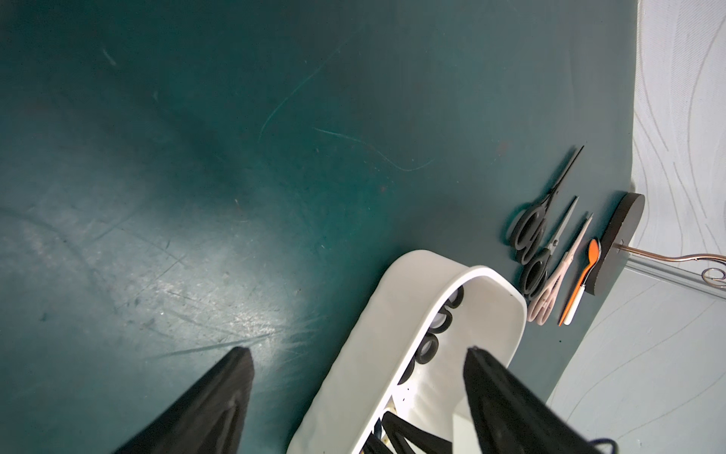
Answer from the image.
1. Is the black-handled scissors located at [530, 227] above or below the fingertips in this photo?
The black-handled scissors located at [530, 227] appears above the fingertips in the photo.
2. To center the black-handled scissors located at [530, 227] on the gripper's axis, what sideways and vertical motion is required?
It's 218 mm to the right and 66 mm down.
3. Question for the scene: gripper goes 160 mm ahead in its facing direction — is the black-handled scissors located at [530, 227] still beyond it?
Yes
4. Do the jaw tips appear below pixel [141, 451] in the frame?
No.
